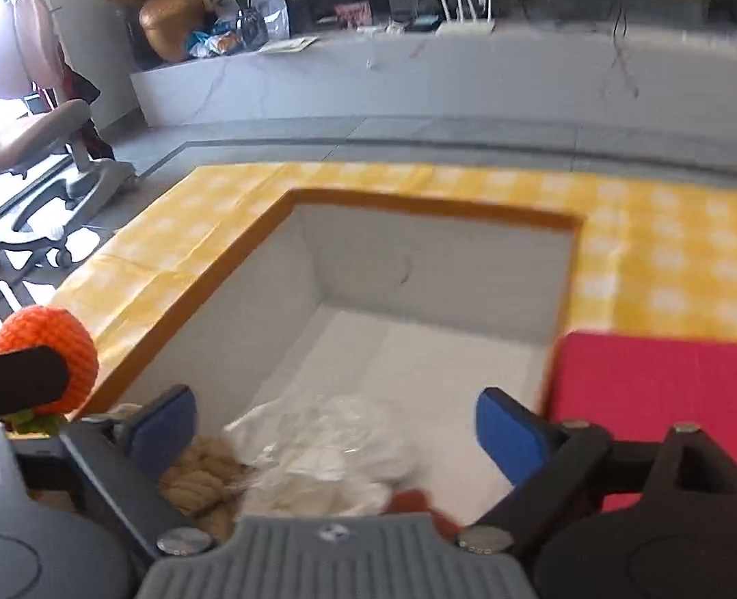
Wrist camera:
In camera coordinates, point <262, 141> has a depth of 6 feet.
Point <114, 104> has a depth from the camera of 7 feet.
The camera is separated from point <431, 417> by 1 foot.
